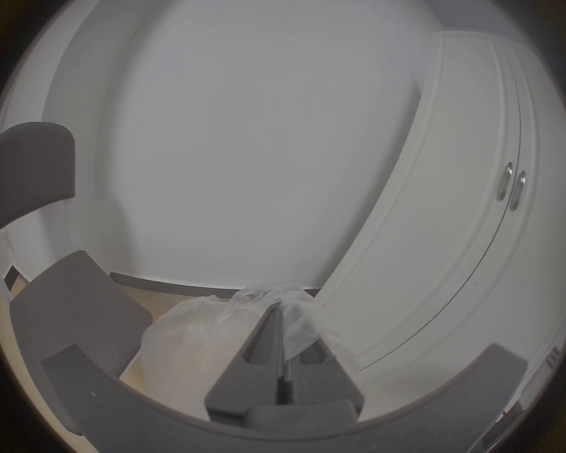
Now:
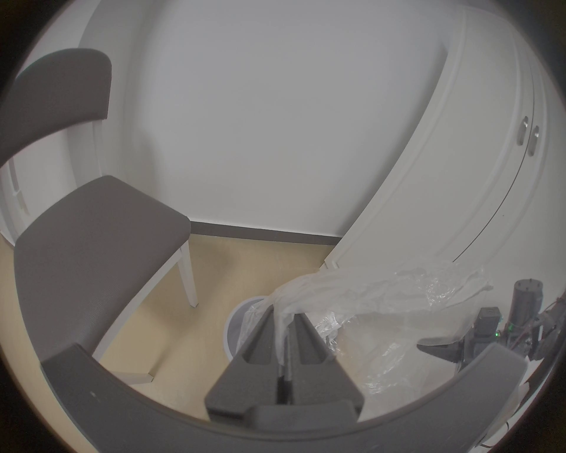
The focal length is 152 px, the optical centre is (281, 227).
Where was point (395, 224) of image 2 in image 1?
[362, 290]
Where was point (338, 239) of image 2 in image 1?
[315, 291]
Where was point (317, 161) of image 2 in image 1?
[283, 226]
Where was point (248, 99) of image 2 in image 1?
[209, 172]
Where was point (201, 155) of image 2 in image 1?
[168, 225]
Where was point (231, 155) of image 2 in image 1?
[196, 226]
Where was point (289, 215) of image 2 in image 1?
[260, 275]
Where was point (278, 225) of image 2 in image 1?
[250, 285]
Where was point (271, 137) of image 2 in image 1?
[234, 208]
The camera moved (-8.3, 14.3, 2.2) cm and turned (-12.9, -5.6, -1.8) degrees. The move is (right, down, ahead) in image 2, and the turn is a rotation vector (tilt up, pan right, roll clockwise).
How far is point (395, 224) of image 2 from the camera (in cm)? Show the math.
Match in image 1: (362, 290)
Lens distortion: too large to triangulate
Estimated depth ≈ 49.3 cm
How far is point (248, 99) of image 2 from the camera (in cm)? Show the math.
Match in image 1: (209, 172)
Lens distortion: too large to triangulate
Estimated depth ≈ 43.1 cm
